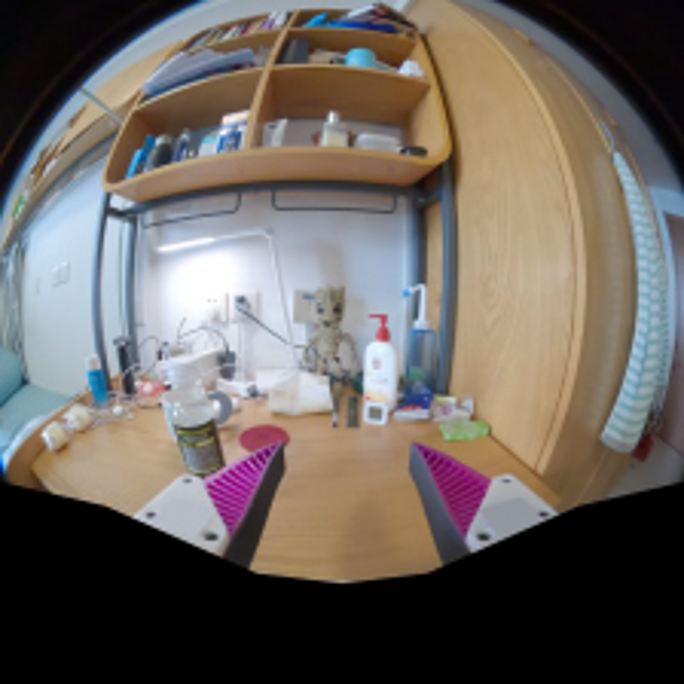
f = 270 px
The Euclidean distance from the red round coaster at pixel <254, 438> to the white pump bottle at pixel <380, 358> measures 28.0 centimetres.
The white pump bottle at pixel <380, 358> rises 13.5 centimetres from the work surface.
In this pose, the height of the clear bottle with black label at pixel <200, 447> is 14.8 centimetres.
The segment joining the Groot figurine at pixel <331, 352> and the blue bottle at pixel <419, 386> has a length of 22.8 centimetres.
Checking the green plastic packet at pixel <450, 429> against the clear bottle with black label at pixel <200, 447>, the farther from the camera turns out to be the green plastic packet.
